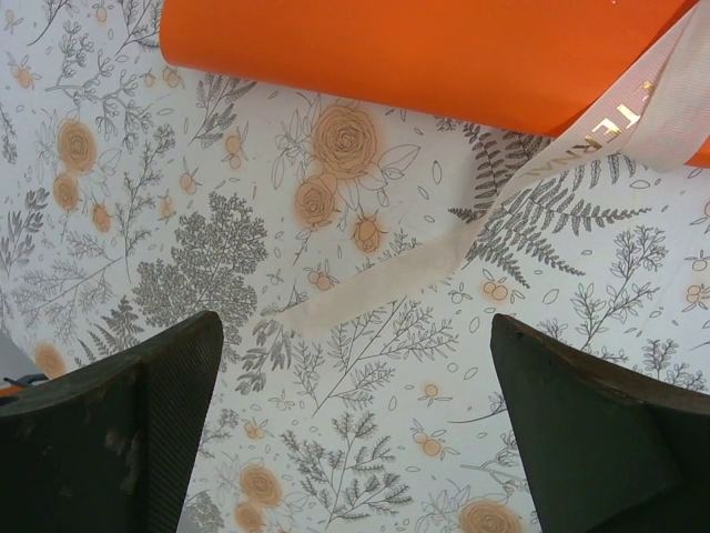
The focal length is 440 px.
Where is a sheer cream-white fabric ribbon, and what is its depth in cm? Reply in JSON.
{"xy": [651, 117], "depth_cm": 16.5}
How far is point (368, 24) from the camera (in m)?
0.194
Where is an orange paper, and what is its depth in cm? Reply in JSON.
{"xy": [518, 66], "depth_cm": 17.9}
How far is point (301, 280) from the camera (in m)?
0.292
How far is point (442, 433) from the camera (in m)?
0.285
